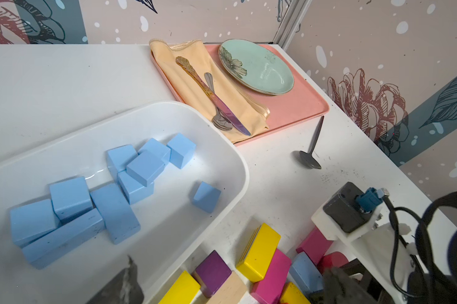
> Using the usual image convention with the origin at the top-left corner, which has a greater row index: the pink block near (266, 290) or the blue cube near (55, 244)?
the pink block
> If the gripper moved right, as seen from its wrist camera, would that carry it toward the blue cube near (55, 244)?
no
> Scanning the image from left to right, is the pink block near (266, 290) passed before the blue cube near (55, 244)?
no
